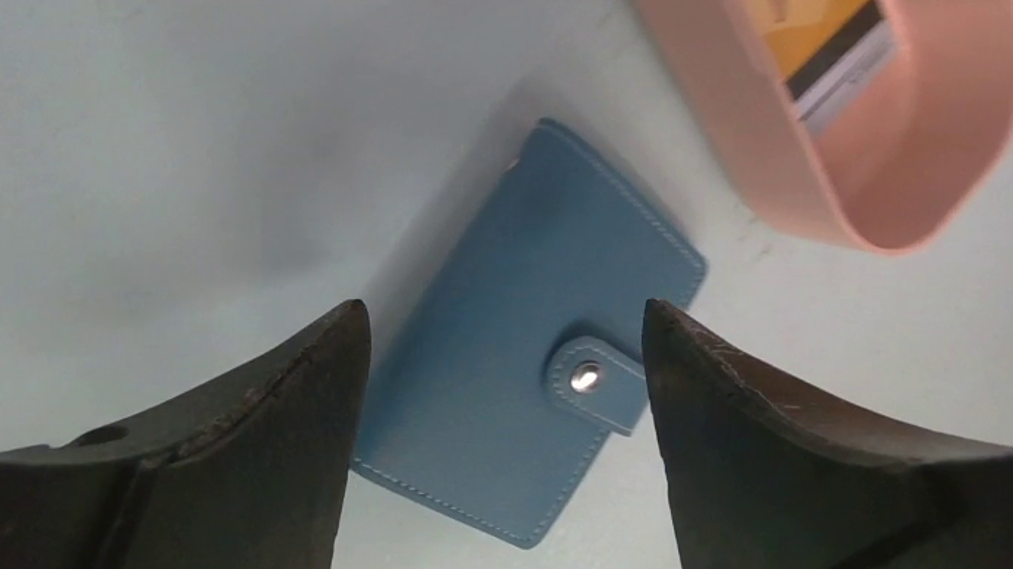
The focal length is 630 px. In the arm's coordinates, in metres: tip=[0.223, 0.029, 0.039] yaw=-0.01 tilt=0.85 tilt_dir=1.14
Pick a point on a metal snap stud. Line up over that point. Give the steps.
Metal snap stud: pixel (587, 374)
Where the gripper would land: (477, 301)
Offset right in the picture: about 0.032 m
Offset up in the picture: about -0.024 m
Picture right, in the arm's axes = (cos(yaw), sin(yaw)) = (cos(-0.01), sin(-0.01)) = (1.000, -0.010)
Picture up, in the arm's axes = (-sin(yaw), cos(yaw)) = (0.010, 1.000)
Move = offset right * picture right + offset up * picture up = 0.032 * (1.000, -0.010) + (-0.024) * (0.010, 1.000) = (0.032, -0.024) m
New position = tip + move = (0.223, 0.029) + (0.032, -0.024) = (0.255, 0.005) m
Distance to move = sqrt(0.032^2 + (-0.024)^2) = 0.040 m
Lined up before moving (within 0.02 m)? 0.040 >= 0.02, so no
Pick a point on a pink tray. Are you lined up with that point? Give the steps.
Pink tray: pixel (863, 188)
Where the gripper would land: (477, 301)
Offset right in the picture: about 0.149 m
Offset up in the picture: about 0.026 m
Picture right, in the arm's axes = (cos(yaw), sin(yaw)) = (cos(-0.01), sin(-0.01)) = (1.000, -0.010)
Picture up, in the arm's axes = (-sin(yaw), cos(yaw)) = (0.010, 1.000)
Move = offset right * picture right + offset up * picture up = 0.149 * (1.000, -0.010) + 0.026 * (0.010, 1.000) = (0.149, 0.025) m
New position = tip + move = (0.223, 0.029) + (0.149, 0.025) = (0.372, 0.054) m
Distance to move = sqrt(0.149^2 + 0.025^2) = 0.151 m
Lined up (within 0.02 m)? 0.151 >= 0.02, so no
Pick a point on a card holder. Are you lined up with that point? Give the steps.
Card holder: pixel (505, 382)
Where the gripper would land: (477, 301)
Offset right in the picture: about 0.008 m
Offset up in the picture: about -0.023 m
Picture right, in the arm's axes = (cos(yaw), sin(yaw)) = (cos(-0.01), sin(-0.01)) = (1.000, -0.010)
Picture up, in the arm's axes = (-sin(yaw), cos(yaw)) = (0.010, 1.000)
Move = offset right * picture right + offset up * picture up = 0.008 * (1.000, -0.010) + (-0.023) * (0.010, 1.000) = (0.008, -0.023) m
New position = tip + move = (0.223, 0.029) + (0.008, -0.023) = (0.231, 0.006) m
Distance to move = sqrt(0.008^2 + (-0.023)^2) = 0.024 m
Lined up (within 0.02 m)? 0.024 >= 0.02, so no
